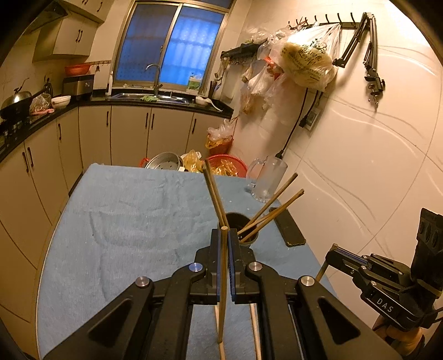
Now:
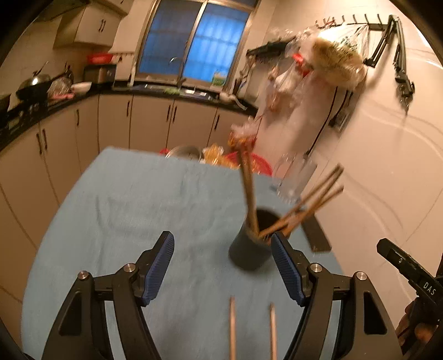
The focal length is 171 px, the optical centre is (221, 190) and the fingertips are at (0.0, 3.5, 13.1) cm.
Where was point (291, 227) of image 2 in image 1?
[259, 227]
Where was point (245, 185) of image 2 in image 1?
[213, 198]
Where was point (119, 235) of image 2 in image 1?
[114, 246]
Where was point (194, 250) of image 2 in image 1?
[179, 253]
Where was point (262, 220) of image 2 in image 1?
[234, 223]
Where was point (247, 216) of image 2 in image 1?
[219, 222]
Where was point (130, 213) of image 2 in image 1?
[120, 224]
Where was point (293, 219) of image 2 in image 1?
[261, 219]
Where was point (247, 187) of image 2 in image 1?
[214, 199]
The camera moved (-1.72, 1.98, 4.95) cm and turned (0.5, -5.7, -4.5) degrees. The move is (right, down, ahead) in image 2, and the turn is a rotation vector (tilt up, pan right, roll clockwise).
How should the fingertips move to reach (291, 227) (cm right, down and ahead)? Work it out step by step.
Same point in image 1: (259, 227)
Lens distortion: too large to triangulate
Depth ≈ 25.7 cm
Right of the camera ≈ 11.4 cm
Down from the camera ≈ 6.0 cm
Offset = (right, down, depth) - fingertips = (11.4, 6.0, 25.7) - (0.0, 3.5, 13.1) = (11.4, 2.5, 12.6) cm
Would the fingertips close on that exact spot? no
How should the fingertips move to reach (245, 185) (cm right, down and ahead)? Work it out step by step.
Same point in image 1: (213, 198)
Lens distortion: small
Corrected for the turn = (213, 198) rotated by (-0.5, 5.7, 4.5) degrees = (229, 200)
Parallax in x = 229 - 245 = -16 px
Pixels from centre = 229 - 221 = 8 px
Depth = (focal length × move right - pixels from centre × move ahead) / parallax = (171 × (-1.72) - 8 × 4.95) / (-16) = (-294.12 - 39.6) / (-16) = -333.72 / (-16) = 20.9 cm
Right of the camera = (x - centre x) × depth / focal length = (245 - 221) × 20.9 / 171 = 2.9 cm
Down from the camera = (y - centre y) × depth / focal length = (185 - 190) × 20.9 / 171 = -0.6 cm
Offset = (right, down, depth) - fingertips = (2.9, -0.6, 20.9) - (0.0, 3.5, 13.1) = (2.9, -4.1, 7.8) cm
Would the fingertips close on that exact spot? no
